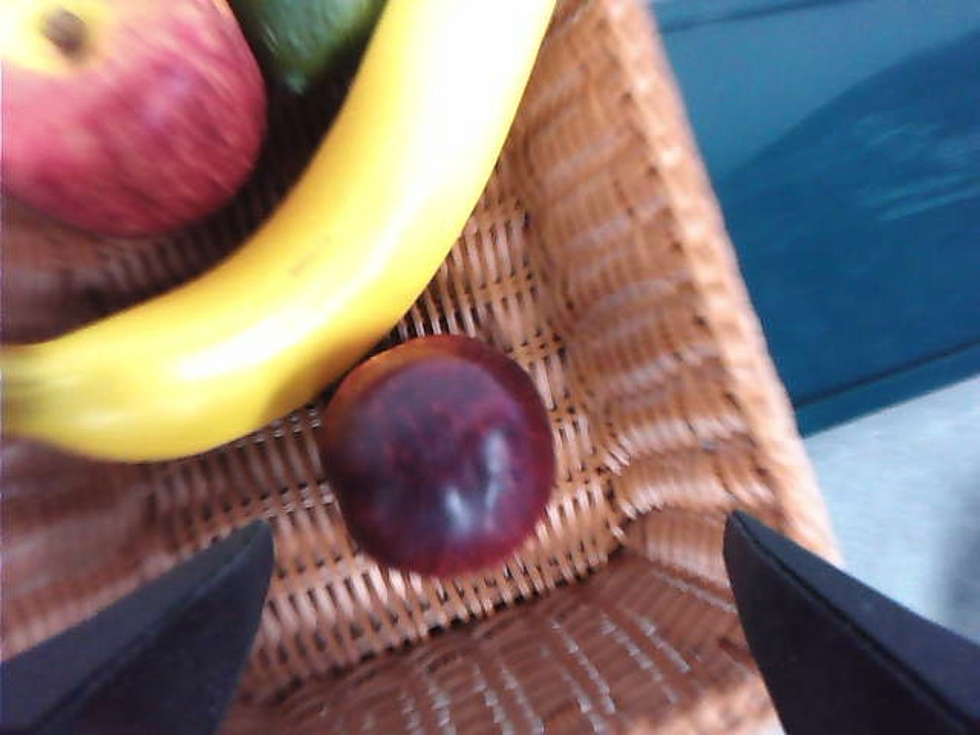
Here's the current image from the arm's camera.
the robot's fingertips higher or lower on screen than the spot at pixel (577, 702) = higher
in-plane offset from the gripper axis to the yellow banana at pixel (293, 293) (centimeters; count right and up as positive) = -5, 3
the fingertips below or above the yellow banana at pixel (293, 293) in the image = below
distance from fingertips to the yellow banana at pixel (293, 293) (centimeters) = 8
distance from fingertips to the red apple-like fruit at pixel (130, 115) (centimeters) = 12
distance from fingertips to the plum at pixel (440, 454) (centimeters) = 3
